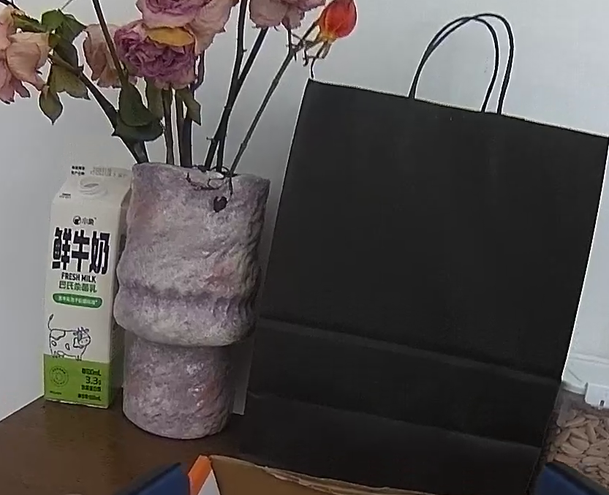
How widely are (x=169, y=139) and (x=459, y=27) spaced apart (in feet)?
0.976

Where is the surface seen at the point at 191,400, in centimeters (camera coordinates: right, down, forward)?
(-10.4, 13.5, 47.3)

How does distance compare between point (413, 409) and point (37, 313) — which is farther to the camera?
point (37, 313)

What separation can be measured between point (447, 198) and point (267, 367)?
0.202 m

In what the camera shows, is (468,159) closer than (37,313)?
Yes

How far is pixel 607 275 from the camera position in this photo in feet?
1.634

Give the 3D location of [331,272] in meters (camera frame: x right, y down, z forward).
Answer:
(0.022, 0.020, 0.439)

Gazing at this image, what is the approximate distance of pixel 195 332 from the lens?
1.474ft

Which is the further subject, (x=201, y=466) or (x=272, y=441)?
(x=272, y=441)

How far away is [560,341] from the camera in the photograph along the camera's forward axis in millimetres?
398

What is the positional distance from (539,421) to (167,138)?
0.387 m

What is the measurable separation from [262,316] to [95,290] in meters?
0.173

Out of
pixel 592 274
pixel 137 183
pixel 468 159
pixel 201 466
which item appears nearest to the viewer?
pixel 201 466

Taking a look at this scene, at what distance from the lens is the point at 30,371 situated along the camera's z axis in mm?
625

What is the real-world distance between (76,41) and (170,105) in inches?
5.92

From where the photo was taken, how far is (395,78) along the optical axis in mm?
523

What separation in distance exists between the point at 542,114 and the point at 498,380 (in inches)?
10.73

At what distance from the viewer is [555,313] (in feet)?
1.307

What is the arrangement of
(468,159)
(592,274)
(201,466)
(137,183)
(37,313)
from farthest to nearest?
(37,313)
(592,274)
(137,183)
(468,159)
(201,466)

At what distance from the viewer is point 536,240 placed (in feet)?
1.320

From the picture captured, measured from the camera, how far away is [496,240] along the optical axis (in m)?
0.412

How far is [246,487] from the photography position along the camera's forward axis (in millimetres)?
309

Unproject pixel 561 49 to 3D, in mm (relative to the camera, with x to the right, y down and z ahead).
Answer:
(254, -214, 493)
